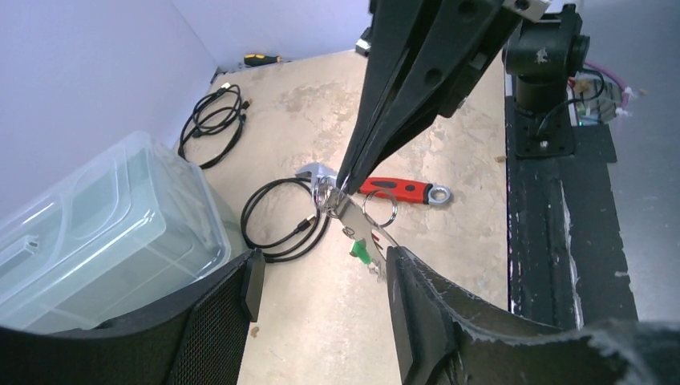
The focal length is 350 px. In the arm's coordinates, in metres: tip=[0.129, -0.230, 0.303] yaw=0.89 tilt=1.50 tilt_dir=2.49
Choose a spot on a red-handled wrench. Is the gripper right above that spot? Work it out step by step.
Red-handled wrench: at (411, 192)
Spot straight below the gripper: (433, 374)
Gap right in the image ≈ 0.007 m, after correcting for the viewing angle (in raw pixels, the point is left of the landing spot)
Gap up in the image ≈ 0.230 m
Image right, in the arm's axes = (cos(yaw), sin(yaw)) = (cos(0.89), sin(0.89)) = (0.629, 0.777)
Image up, in the arm's axes = (-sin(yaw), cos(yaw)) = (-0.777, 0.629)
Move = gap right × image right + gap up × image up = 0.007 × (0.629, 0.777) + 0.230 × (-0.777, 0.629) = (-0.174, 0.150) m
New position = tip + move = (0.129, -0.230) + (-0.174, 0.150) = (-0.045, -0.080) m
Distance to move = √((-0.174)² + 0.150²) = 0.230 m
Lined up (within 0.02 m)? 0.230 ≥ 0.02, so no
